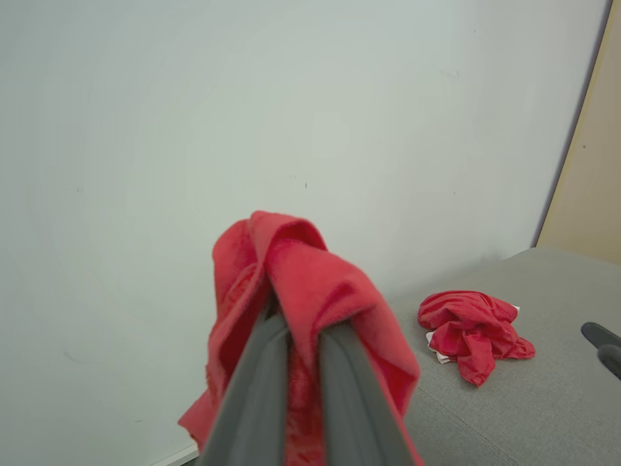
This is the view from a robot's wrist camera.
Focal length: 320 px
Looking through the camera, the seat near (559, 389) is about 485 millimeters away.
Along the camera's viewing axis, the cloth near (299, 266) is 89 millimeters out.
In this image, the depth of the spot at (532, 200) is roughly 1382 millimeters.
